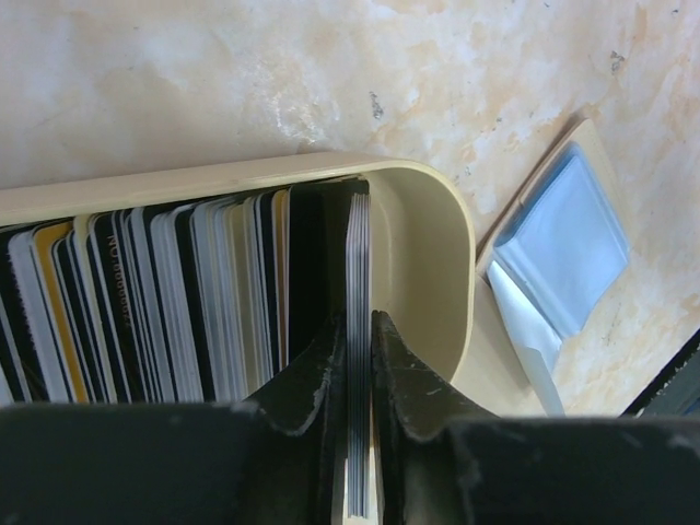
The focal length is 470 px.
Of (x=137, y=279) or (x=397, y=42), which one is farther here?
(x=397, y=42)

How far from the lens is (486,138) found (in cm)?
21.3

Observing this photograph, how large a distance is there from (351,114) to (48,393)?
5.06 inches

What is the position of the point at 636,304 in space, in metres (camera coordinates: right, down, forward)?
(0.203, 0.030, 0.330)

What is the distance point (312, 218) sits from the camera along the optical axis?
0.452 feet

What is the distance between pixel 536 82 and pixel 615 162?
8.7cm

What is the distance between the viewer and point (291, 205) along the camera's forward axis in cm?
13.3

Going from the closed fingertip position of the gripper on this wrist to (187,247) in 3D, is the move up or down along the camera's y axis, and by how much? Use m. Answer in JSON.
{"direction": "up", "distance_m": 0.023}

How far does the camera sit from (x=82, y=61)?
12.9cm

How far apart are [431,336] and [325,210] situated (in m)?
0.077

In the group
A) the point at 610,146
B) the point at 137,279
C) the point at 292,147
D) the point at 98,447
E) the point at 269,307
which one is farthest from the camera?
the point at 610,146

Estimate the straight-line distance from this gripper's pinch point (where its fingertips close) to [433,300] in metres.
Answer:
0.046

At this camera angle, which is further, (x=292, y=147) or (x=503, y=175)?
(x=503, y=175)

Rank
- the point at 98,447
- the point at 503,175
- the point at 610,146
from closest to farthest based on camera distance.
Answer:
the point at 98,447, the point at 503,175, the point at 610,146

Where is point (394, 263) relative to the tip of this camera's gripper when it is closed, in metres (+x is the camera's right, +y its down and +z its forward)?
(0.015, -0.019, 0.047)

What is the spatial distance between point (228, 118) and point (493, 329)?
0.569 ft

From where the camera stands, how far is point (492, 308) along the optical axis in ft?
0.808

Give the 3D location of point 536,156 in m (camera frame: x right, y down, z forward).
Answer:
(0.093, -0.053, 0.234)

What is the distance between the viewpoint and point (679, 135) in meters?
0.299

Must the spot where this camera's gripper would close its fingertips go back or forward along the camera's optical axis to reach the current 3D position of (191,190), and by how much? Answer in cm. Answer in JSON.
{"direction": "back", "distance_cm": 3.3}

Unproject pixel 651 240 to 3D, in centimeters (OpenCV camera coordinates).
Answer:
(20.6, -1.5, 31.6)

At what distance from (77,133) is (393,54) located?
11.1 centimetres

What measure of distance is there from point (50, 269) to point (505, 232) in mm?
189

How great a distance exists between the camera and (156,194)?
0.373ft

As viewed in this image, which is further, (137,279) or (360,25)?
(360,25)

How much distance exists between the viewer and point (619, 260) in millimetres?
277

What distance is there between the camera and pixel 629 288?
319mm
